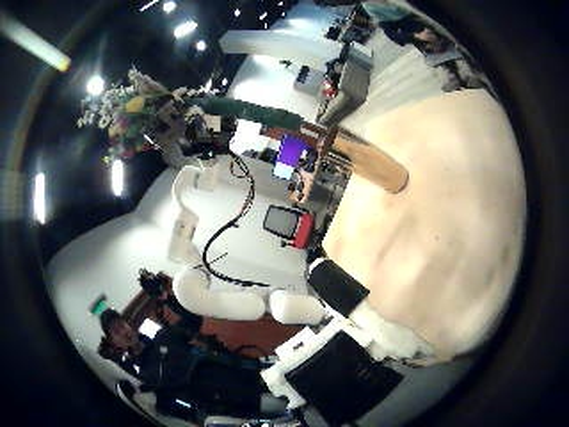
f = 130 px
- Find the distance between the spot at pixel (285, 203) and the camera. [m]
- 2.790 m
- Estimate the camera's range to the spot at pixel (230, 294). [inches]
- 13.2 in
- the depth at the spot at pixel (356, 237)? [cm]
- 50.2 cm
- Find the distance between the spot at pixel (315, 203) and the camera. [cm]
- 252.0 cm
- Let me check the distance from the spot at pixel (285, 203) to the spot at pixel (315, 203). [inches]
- 24.8 in
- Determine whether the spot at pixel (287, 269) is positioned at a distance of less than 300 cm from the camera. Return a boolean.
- true
